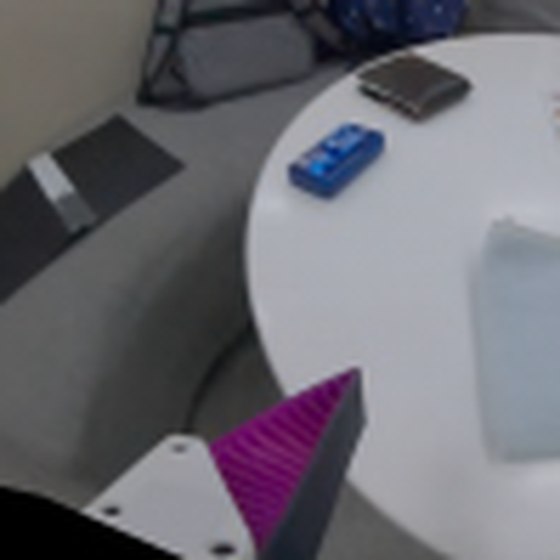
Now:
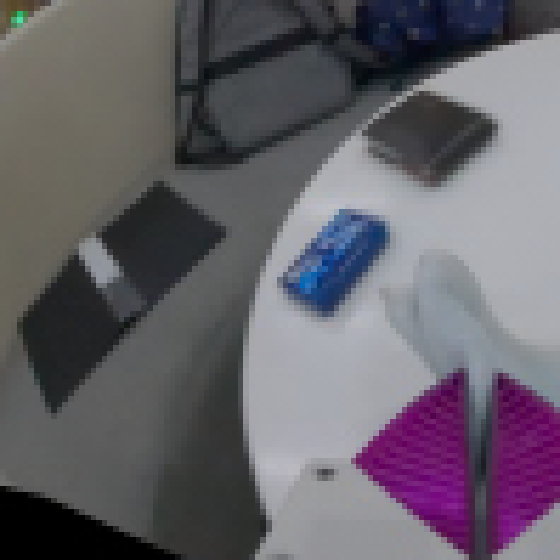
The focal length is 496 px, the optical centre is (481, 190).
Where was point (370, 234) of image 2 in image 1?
[370, 143]
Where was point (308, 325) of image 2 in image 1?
[313, 203]
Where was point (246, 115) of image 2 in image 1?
[213, 67]
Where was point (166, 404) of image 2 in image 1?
[109, 314]
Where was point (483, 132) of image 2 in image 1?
[460, 89]
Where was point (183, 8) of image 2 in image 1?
out of view
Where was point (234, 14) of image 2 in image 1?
out of view
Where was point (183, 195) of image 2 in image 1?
[142, 129]
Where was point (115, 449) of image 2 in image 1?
[52, 354]
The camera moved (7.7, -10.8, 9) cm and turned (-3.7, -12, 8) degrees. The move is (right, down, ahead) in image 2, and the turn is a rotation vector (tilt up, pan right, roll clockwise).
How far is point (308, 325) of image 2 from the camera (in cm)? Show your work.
Same point in image 1: (313, 203)
Lens distortion: too large to triangulate
Depth ≈ 37.0 cm
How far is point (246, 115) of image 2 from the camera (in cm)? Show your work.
Same point in image 1: (213, 67)
Lens distortion: too large to triangulate
Depth ≈ 95.1 cm
